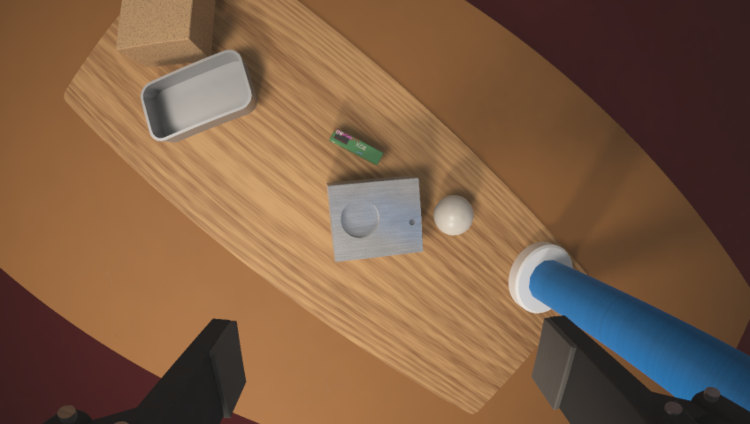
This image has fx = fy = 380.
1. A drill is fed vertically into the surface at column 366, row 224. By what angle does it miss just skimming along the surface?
90 deg
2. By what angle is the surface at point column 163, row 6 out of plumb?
90 deg
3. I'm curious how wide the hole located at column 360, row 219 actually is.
0.036 m
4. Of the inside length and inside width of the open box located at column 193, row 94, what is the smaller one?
0.057 m
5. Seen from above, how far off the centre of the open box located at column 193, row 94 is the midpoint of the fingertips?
0.190 m
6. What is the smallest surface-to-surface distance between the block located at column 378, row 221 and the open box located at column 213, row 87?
0.108 m
